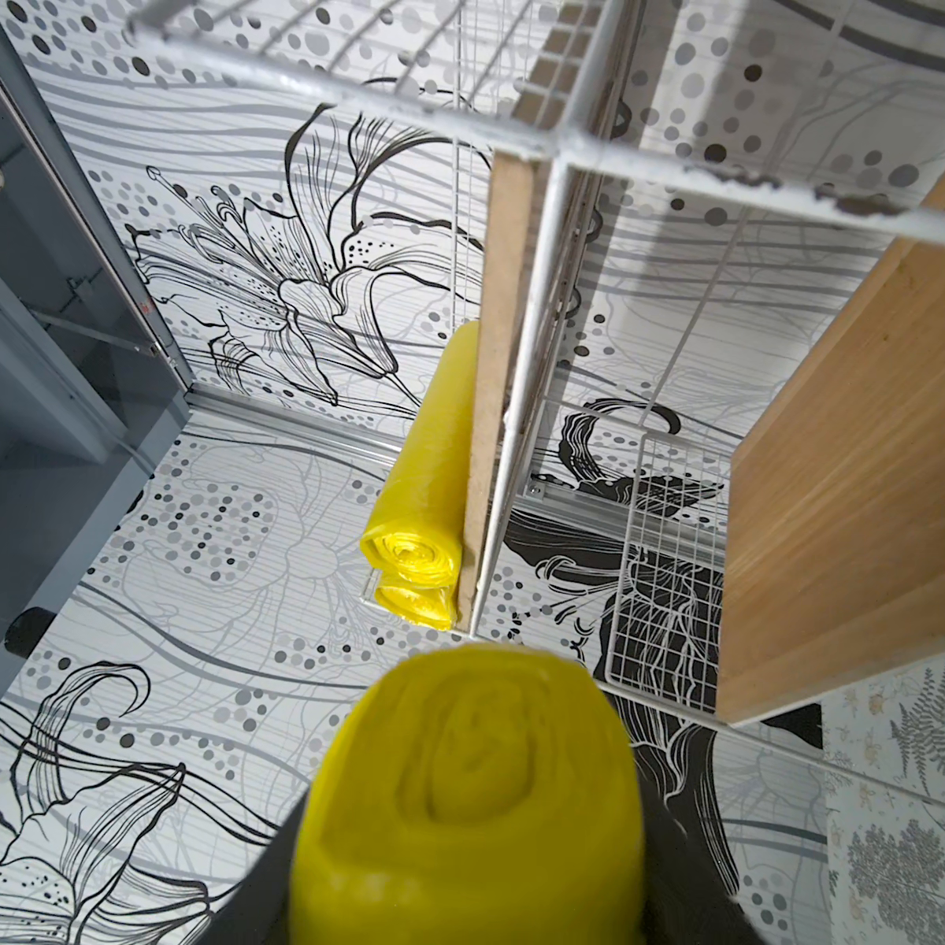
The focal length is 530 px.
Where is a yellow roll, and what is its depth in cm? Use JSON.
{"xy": [404, 871], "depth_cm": 6.2}
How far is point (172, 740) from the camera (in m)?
0.614
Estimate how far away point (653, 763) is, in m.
0.637
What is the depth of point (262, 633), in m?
0.678
